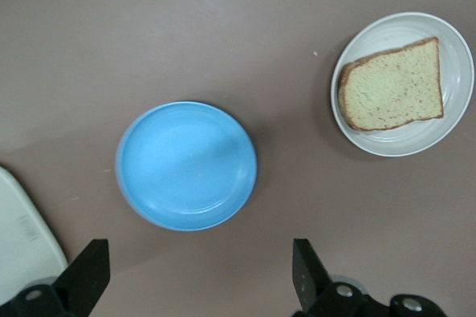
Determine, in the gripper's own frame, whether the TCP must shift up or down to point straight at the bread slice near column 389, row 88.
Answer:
You'd move up.
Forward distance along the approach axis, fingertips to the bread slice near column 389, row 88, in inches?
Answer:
11.0 in in the pointing direction.
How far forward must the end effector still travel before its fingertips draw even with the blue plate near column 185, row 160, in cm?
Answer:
30.1 cm more.
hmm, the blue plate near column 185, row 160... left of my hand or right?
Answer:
Looks like left.
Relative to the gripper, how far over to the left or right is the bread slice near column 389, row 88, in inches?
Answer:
That's 9.7 in to the right.
